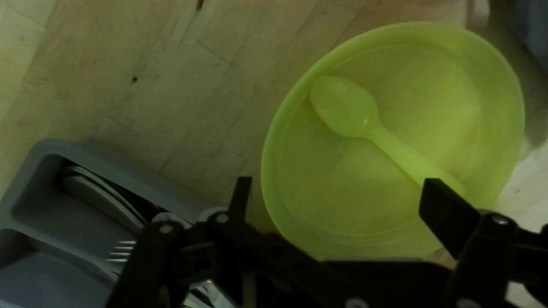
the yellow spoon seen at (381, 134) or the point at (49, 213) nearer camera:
point at (49, 213)
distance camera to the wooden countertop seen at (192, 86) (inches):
7.8
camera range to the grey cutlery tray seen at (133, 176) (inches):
7.0
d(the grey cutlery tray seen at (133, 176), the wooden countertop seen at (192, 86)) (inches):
2.6
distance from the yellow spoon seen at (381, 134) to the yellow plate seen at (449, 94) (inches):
2.1
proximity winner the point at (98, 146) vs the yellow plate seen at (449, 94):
point at (98, 146)
